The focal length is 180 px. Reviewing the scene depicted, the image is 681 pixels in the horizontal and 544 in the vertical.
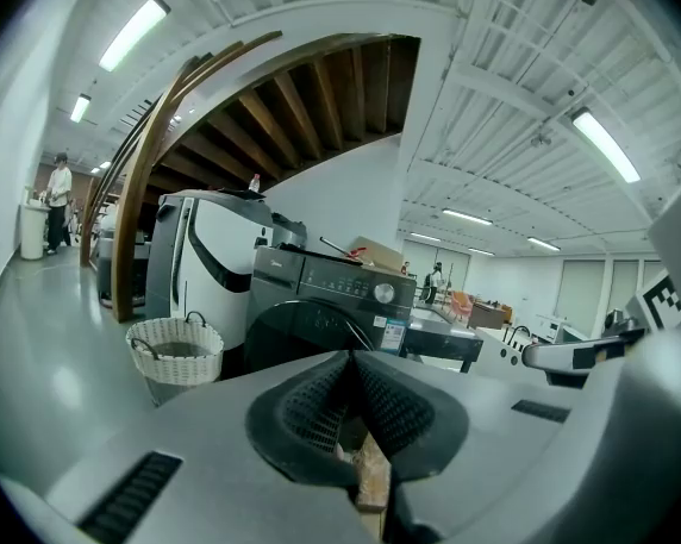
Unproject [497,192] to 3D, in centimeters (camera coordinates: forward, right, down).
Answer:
(268.5, 312.2, -157.8)

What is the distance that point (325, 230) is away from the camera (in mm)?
2239

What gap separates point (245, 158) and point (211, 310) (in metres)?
1.636

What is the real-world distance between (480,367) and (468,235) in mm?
5423

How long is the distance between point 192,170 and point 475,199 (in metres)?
5.143

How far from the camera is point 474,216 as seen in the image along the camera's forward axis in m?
4.149

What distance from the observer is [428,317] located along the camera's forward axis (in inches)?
56.77

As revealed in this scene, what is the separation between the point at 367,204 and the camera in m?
2.189

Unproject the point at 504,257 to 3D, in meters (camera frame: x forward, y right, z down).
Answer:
(5.636, 6.528, -0.504)

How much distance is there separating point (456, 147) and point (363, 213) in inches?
74.10

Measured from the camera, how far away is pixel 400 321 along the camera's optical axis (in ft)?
1.985

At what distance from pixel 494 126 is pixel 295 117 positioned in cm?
241.7

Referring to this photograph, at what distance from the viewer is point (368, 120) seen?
1.785 metres

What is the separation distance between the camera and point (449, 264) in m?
6.725

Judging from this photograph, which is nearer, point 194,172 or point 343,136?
point 194,172

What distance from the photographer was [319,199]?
2192 mm

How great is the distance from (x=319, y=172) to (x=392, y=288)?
2.111 metres

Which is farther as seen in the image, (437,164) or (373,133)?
(437,164)

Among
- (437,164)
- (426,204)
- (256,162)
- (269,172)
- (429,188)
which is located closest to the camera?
(256,162)

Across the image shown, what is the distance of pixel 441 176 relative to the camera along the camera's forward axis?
9.111 feet

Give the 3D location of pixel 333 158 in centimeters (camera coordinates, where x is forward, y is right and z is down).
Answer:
(211.2, -9.9, -147.7)

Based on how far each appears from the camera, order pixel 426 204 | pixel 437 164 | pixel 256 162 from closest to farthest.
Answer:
pixel 256 162, pixel 437 164, pixel 426 204

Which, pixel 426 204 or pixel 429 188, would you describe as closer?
pixel 429 188
